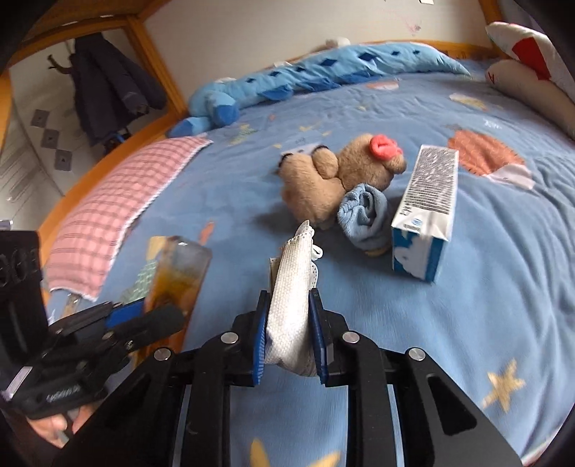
(1) I need the width of the rolled blue cloth near <365, 215>. [metres] Digits only.
Solution: 0.04
